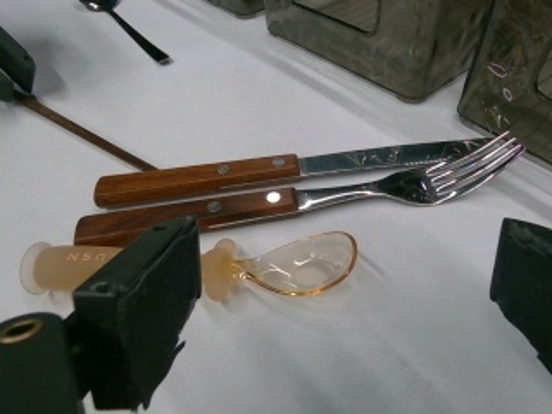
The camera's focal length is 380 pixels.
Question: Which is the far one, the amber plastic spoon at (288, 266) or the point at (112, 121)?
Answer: the point at (112, 121)

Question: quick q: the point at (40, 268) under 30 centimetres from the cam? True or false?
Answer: true

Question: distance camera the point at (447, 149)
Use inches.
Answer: approximately 7.2 inches

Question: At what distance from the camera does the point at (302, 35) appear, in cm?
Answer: approximately 26.3 centimetres

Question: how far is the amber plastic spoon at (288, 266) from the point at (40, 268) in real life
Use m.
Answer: approximately 0.095 metres

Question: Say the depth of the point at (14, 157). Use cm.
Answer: approximately 22.5 centimetres

